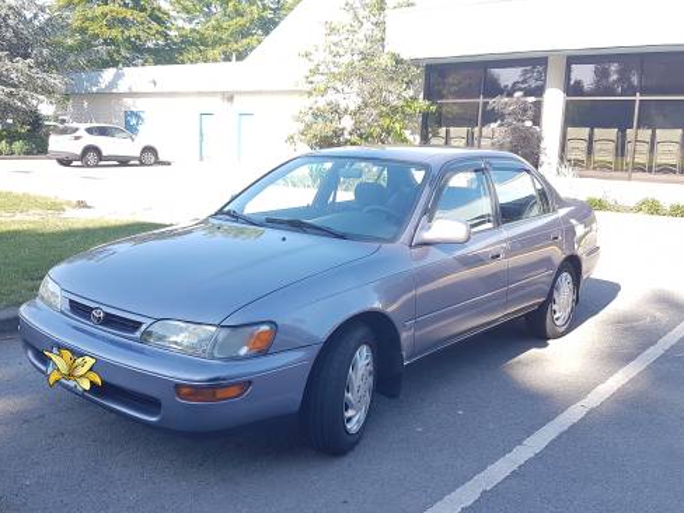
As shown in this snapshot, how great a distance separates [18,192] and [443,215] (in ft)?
40.2

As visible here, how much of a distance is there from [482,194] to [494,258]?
507 mm

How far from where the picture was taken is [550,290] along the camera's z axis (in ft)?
19.1

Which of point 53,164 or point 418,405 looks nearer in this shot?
point 418,405

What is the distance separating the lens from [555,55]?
17346 mm

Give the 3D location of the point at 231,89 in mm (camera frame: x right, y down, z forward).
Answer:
(-4253, -6473, 27846)

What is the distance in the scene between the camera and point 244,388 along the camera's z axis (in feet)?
10.8

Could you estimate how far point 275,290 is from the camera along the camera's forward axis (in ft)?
11.5

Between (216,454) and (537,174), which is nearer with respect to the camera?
(216,454)

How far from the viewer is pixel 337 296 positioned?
367 cm

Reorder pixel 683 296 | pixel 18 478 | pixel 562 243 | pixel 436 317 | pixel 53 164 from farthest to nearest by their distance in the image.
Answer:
1. pixel 53 164
2. pixel 683 296
3. pixel 562 243
4. pixel 436 317
5. pixel 18 478

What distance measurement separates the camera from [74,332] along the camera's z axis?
11.8 feet

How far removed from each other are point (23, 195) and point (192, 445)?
11.6 meters

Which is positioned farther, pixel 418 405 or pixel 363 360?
pixel 418 405

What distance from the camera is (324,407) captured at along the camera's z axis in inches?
141

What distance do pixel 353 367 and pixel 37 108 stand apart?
31756 millimetres

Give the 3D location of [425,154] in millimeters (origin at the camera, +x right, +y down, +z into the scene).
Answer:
(581, -709, 5059)

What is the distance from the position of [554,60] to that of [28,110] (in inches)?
910

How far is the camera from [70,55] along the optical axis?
111 ft

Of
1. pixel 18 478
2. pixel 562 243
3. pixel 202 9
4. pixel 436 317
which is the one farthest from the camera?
pixel 202 9

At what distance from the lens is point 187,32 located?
5447 centimetres

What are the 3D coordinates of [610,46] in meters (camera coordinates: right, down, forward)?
(5.79, -4.52, 15.72)

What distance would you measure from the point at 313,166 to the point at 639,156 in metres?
13.6
